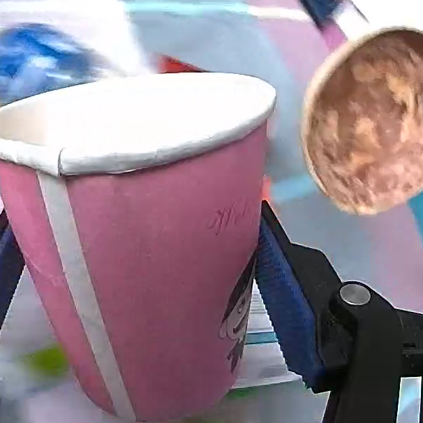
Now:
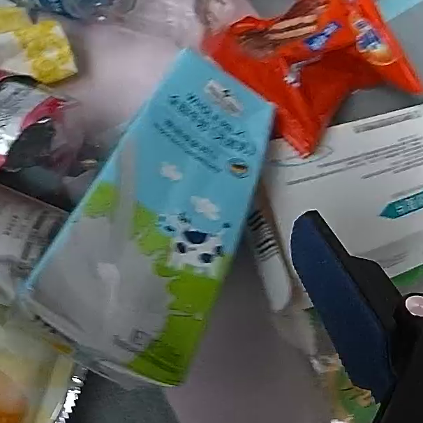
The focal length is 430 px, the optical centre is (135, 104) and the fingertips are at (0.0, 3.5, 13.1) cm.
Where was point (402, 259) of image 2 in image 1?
[236, 376]
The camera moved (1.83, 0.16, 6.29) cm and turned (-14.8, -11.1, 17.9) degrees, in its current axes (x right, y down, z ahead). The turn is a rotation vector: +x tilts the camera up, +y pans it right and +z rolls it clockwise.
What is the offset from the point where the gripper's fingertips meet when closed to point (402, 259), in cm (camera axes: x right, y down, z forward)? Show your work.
Match in image 1: (236, 376)
Lens distortion: too large to triangulate
Depth ≈ 15.5 cm
Right of the camera ≈ 11.8 cm
Down from the camera ≈ 6.9 cm
From the fingertips = (right, down, depth) - fingertips = (11.8, 6.9, 15.5) - (0.0, 3.5, 13.1) = (11.8, 3.4, 2.4) cm
Between the fingers? no
